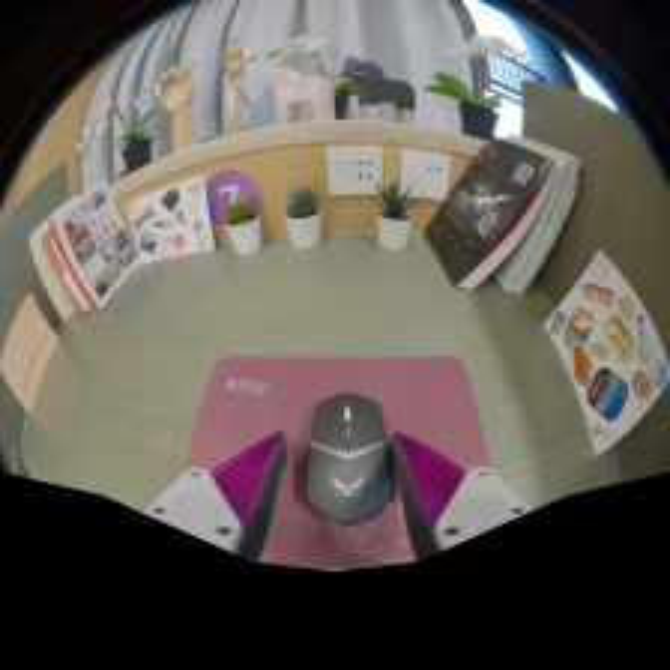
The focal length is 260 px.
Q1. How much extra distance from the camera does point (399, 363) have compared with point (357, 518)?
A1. 126 mm.

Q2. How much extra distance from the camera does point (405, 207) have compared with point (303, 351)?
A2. 107 mm.

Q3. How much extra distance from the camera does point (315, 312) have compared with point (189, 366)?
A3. 51 mm.

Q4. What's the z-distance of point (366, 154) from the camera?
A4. 347 mm.

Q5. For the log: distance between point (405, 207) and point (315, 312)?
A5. 234 mm.

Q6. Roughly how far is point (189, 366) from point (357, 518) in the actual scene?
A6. 233 mm.

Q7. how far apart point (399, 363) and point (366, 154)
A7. 333 mm.

